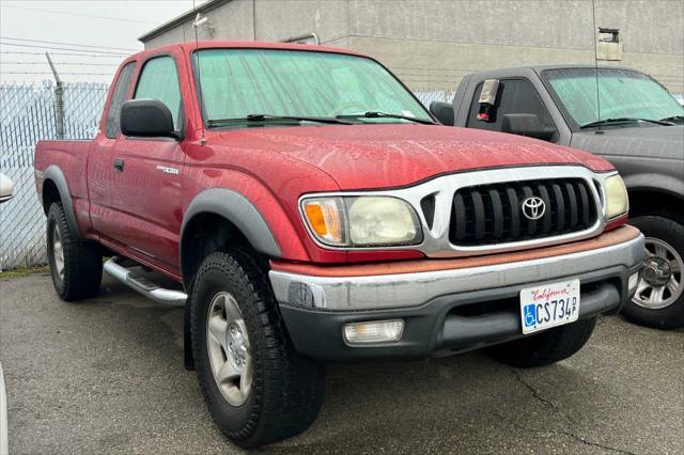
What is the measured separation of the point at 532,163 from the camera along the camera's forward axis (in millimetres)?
2719

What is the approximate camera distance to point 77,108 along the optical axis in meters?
9.56

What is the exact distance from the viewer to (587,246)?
278 centimetres

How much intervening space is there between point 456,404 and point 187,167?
5.73 feet

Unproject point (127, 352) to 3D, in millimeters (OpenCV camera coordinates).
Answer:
(-1308, 767, 4094)

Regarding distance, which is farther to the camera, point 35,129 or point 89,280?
point 35,129

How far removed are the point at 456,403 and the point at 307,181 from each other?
60.4 inches

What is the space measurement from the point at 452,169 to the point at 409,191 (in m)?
0.21

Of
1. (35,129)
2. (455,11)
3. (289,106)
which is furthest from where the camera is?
(455,11)

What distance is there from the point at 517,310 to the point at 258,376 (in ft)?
3.36

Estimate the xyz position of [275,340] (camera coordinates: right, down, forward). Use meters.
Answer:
(-0.25, 0.42, 2.52)

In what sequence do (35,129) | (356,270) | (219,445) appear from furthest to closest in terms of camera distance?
(35,129) → (219,445) → (356,270)

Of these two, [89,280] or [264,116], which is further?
[89,280]

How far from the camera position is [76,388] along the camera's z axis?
3.54 meters

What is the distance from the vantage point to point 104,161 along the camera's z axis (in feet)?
13.9

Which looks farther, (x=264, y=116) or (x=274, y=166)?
(x=264, y=116)

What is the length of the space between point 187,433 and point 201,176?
3.81 feet

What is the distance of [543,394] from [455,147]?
1479mm

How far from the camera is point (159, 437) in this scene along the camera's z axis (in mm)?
2982

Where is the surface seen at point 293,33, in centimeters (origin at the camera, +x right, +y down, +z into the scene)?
(-130, -518, 1791)

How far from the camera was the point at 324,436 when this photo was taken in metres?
2.97

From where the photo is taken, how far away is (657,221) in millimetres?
4348

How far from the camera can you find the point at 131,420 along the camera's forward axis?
3.15m
